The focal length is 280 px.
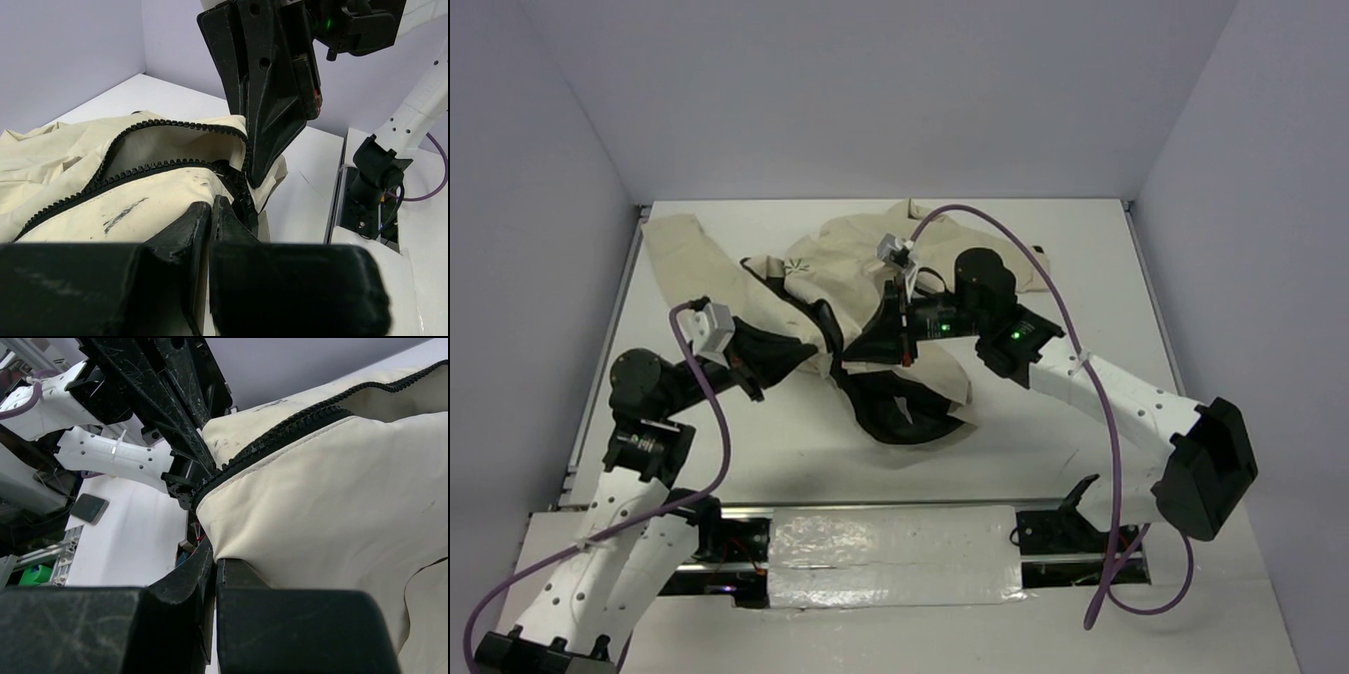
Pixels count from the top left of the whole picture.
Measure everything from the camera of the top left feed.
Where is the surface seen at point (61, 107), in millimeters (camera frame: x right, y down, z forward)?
(-414, -161, 694)

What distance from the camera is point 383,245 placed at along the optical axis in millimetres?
511

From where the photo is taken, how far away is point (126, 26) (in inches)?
31.61

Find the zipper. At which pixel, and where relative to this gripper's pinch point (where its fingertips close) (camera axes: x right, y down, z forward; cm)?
[183,124], offset (-1.7, -4.2, 0.5)

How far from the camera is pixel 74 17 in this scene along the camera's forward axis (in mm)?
639

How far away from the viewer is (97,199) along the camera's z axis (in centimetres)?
14.4

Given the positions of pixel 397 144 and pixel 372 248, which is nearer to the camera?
pixel 397 144

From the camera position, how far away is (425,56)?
0.630 m

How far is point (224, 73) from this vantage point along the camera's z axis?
7.75 inches

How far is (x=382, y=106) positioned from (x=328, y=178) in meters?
0.277

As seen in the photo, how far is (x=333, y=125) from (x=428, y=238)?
0.393 meters

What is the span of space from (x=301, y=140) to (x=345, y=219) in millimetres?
275

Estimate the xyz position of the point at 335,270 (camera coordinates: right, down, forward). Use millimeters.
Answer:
(13, 12, 33)

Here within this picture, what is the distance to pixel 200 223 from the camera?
0.332 feet

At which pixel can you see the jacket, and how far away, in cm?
[160, 192], 13.3 cm

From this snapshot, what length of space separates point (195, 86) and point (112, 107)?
0.287 meters

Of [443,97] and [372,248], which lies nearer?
[443,97]

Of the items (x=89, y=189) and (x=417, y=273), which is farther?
(x=417, y=273)

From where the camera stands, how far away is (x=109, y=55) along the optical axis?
2.554ft
